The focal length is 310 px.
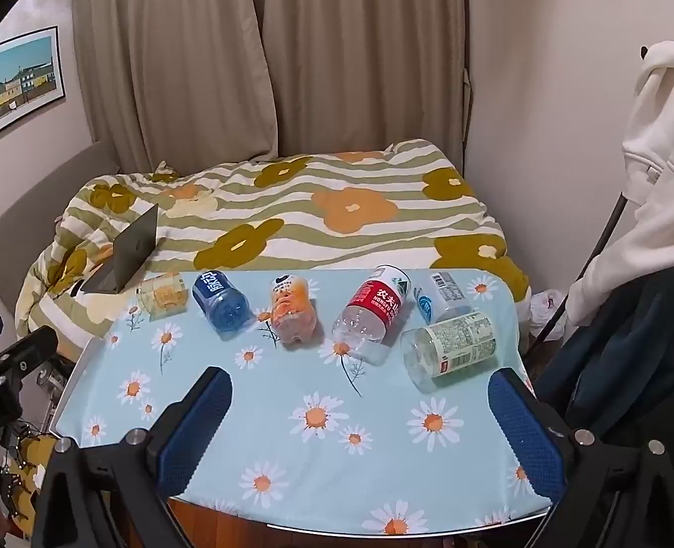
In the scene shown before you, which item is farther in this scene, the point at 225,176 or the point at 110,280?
the point at 225,176

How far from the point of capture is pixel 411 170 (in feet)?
3.981

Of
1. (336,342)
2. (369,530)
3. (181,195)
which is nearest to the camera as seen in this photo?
(369,530)

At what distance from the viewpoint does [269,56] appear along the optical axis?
1183 millimetres

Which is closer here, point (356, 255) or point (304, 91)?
point (356, 255)

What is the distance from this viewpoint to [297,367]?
0.380 meters

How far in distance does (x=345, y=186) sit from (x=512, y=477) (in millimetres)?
1067

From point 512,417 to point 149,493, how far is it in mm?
109

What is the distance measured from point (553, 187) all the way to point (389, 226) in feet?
1.763

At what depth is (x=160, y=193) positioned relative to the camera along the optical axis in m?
1.276

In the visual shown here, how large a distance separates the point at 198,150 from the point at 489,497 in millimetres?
1889

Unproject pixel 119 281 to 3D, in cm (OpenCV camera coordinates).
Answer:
(-72.0, 1.8, 82.0)

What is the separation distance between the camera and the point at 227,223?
1.068 m

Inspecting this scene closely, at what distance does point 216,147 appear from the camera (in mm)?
1502

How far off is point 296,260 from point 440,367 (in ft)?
1.837

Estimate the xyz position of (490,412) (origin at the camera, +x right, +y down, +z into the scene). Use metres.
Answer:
(0.179, 0.162, 0.298)

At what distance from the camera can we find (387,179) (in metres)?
1.177

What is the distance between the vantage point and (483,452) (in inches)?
10.33

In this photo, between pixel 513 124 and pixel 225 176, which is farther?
pixel 225 176

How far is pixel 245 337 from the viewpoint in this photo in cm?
42.4

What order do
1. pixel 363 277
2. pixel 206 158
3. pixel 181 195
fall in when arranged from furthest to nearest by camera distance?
pixel 206 158 > pixel 181 195 > pixel 363 277

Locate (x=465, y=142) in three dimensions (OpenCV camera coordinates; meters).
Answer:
(0.657, -0.692, 1.382)

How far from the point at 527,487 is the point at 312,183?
1.104 metres
